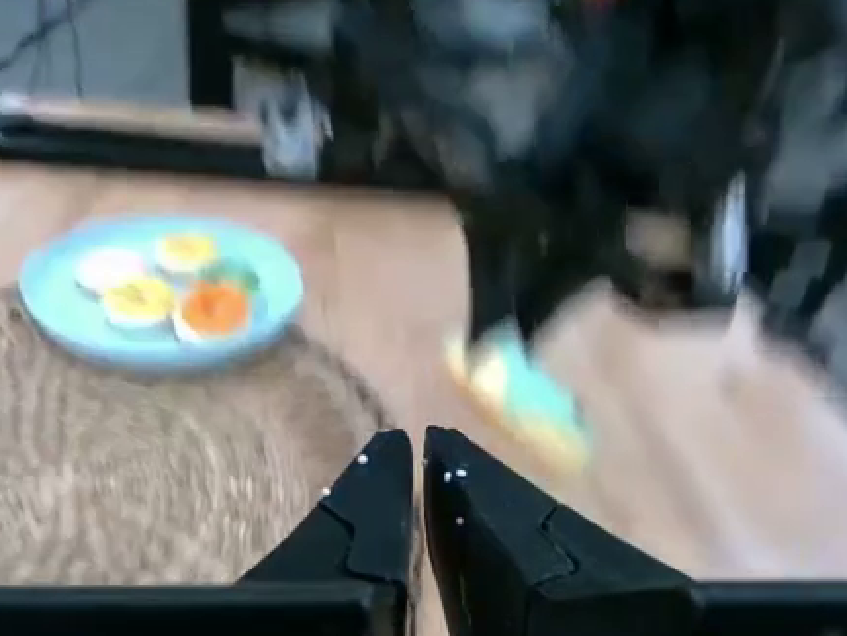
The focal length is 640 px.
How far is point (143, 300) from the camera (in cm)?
40.9
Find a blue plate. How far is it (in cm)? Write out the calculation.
Pixel: (147, 349)
Endpoints: (20, 294), (302, 294)
Size in pixels = 302 - 20 = 282 px
Actual size ≈ 18.1 cm
Depth = focal length · actual size / size in pixels = 640 · 18.1 / 282 = 41.1 cm
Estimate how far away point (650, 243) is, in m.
0.288
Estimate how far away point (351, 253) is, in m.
0.542
